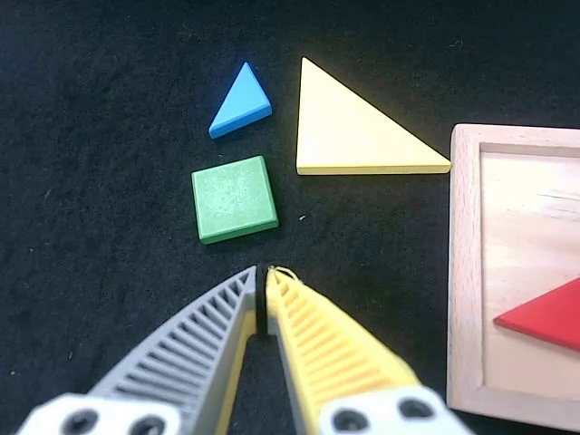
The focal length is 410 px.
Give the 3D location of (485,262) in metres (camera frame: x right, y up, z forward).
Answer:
(0.082, -0.020, 0.165)

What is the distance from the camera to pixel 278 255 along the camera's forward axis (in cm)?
17.8

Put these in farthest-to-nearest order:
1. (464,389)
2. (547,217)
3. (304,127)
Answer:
(304,127) → (547,217) → (464,389)

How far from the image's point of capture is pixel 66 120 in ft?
0.746

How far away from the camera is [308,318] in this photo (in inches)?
4.27

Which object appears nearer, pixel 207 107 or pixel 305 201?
pixel 305 201

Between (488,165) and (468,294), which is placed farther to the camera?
(488,165)

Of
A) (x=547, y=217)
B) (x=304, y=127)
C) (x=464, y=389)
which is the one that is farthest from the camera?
(x=304, y=127)

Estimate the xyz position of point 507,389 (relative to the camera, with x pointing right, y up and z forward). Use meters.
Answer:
(0.080, -0.062, 0.145)

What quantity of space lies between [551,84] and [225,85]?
160 mm

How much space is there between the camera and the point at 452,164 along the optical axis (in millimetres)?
184

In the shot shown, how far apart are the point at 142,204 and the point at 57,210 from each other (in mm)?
44

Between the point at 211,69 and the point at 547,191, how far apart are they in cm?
17.5

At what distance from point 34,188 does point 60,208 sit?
21mm

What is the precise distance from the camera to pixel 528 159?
18.1 cm

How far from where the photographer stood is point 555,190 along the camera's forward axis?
0.173 meters

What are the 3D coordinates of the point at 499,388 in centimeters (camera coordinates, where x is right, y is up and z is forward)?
(7.7, -6.2, 14.5)

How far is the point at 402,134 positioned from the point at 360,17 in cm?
8.4

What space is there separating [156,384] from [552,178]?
6.89 inches

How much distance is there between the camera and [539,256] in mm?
163

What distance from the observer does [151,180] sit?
20.3 centimetres

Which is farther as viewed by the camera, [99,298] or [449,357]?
[99,298]

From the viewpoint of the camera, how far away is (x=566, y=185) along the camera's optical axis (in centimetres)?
17.4
